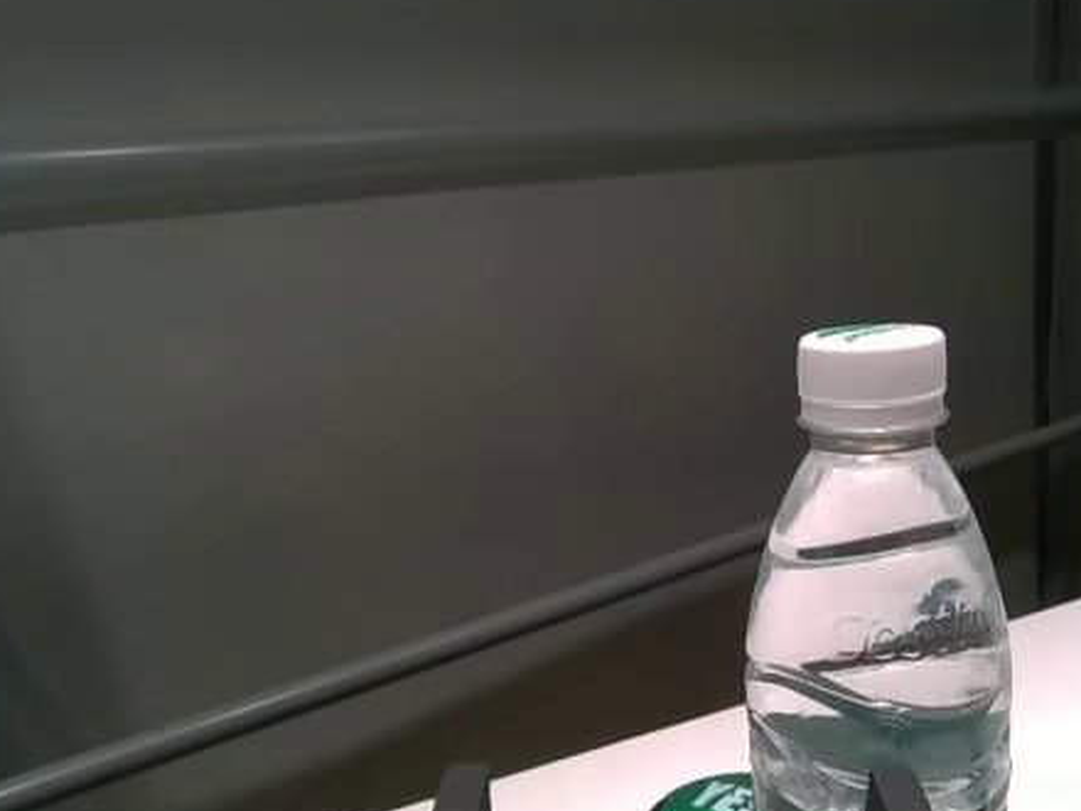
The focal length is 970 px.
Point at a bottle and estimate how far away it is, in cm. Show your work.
Location: (878, 667)
Endpoints: (748, 664), (1008, 664)
Apparent span = 1008 − 748 = 260 px
Actual span ≈ 6.0 cm
Distance = focal length × actual span / apparent span = 970 × 6.0 / 260 = 22.4 cm
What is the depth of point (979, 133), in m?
0.899
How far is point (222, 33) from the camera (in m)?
0.703
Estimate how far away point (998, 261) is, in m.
1.227
